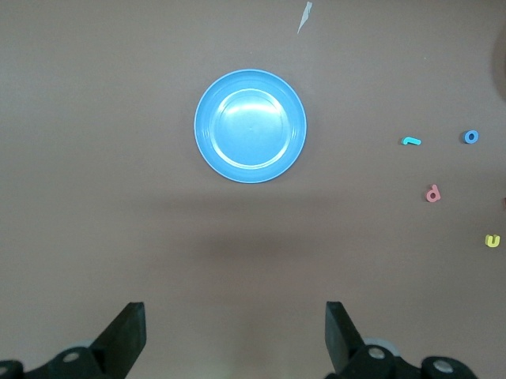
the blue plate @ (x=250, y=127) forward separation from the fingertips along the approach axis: 40.7 centimeters
